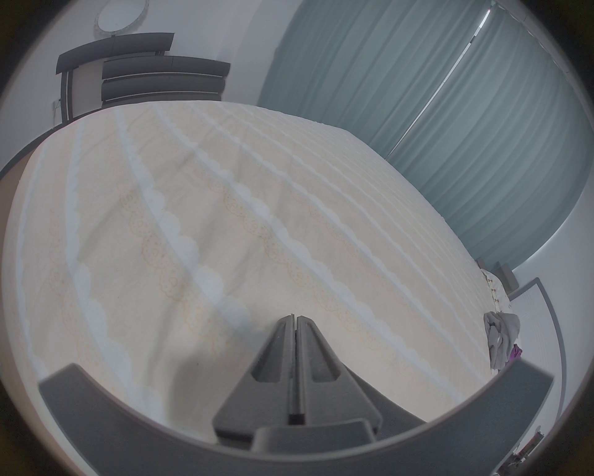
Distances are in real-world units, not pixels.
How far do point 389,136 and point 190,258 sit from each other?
5.088ft

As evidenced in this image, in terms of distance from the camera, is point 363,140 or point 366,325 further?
point 363,140

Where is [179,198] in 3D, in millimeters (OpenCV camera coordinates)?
(-102, -35, 118)

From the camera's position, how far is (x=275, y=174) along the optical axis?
0.201m

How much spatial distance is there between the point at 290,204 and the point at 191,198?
0.333ft

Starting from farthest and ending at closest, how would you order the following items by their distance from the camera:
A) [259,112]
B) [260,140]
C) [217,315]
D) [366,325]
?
[259,112]
[260,140]
[366,325]
[217,315]

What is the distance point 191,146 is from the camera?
0.167 m

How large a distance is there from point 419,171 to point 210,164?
1509mm

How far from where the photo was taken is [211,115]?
9.89 inches

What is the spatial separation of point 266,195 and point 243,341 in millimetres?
138

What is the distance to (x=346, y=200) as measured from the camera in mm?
246

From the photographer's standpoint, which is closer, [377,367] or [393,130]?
[377,367]

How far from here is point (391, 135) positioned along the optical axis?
41.88 inches

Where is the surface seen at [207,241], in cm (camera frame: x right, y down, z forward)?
(-6.6, 0.3, 11.0)

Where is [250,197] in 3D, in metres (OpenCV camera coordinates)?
(-0.046, -0.041, 0.156)

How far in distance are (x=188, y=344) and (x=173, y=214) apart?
0.094 meters

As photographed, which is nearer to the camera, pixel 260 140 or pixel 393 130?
pixel 260 140

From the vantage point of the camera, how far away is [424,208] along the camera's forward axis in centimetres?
61.6

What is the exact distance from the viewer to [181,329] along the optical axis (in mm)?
72

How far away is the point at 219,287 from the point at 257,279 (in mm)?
28

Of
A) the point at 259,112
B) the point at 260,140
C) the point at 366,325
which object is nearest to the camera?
the point at 366,325

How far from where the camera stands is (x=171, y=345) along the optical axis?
0.064 meters

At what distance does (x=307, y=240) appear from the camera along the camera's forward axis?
0.156 m
